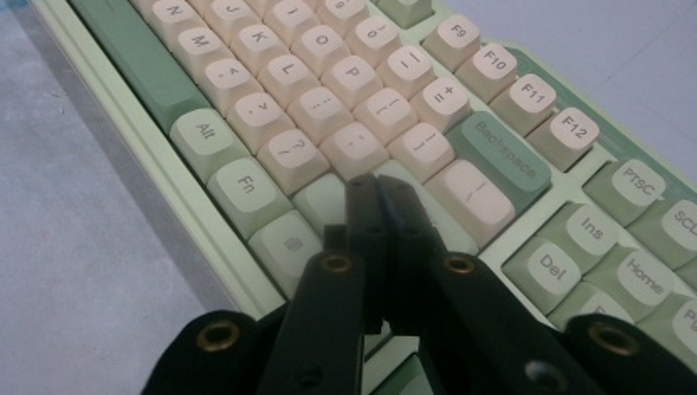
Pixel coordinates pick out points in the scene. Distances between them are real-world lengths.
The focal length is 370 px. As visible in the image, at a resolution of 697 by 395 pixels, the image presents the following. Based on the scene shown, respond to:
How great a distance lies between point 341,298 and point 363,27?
0.377 ft

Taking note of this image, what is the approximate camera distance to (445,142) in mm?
125

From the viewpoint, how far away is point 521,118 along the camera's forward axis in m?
0.133

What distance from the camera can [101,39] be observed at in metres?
0.133

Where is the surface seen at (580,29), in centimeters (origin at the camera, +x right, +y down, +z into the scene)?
(14.4, -10.5, 22.6)

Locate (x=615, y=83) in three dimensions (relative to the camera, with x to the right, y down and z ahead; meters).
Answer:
(0.152, -0.065, 0.208)

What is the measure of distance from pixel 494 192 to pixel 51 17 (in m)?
0.176

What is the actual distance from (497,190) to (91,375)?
13.5cm

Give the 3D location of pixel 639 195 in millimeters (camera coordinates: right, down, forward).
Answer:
(95, -1, 120)

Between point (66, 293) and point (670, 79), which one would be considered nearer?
point (66, 293)

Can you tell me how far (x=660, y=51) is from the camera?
0.230 metres

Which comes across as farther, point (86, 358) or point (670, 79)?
point (670, 79)

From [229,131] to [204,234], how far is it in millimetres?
34

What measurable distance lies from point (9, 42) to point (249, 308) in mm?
160

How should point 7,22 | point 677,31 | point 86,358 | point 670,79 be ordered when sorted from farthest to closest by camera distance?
point 677,31 > point 670,79 > point 7,22 > point 86,358

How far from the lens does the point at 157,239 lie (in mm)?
126

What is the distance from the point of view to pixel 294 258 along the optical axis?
0.101 meters

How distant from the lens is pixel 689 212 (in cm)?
11.8

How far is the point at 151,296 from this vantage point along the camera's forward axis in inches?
4.61

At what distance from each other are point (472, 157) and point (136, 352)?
12.4 cm

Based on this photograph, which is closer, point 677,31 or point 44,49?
point 44,49

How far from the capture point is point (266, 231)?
0.339 feet

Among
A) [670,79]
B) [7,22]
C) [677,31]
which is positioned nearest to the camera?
[7,22]
